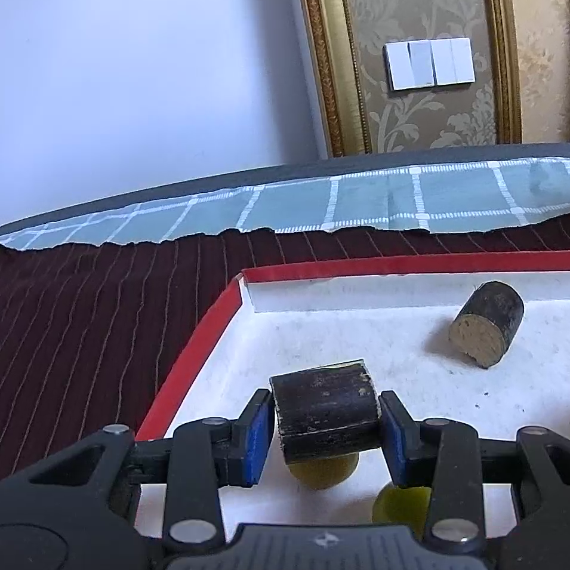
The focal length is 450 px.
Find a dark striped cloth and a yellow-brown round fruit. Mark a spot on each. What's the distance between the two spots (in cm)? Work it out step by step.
Dark striped cloth: at (65, 344), depth ≈ 31.6 cm
Yellow-brown round fruit: at (317, 473), depth ≈ 17.5 cm
Offset across the image ≈ 20.7 cm
Depth offset = 31.6 − 17.5 = 14.1 cm
Total distance = √(offset across the image² + depth offset²) = √(20.7² + 14.1²) = 25.0 cm
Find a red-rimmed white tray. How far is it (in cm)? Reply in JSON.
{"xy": [387, 311], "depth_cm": 28.2}
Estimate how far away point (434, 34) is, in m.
0.71
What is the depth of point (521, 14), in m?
0.75
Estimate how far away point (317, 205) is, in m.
0.46
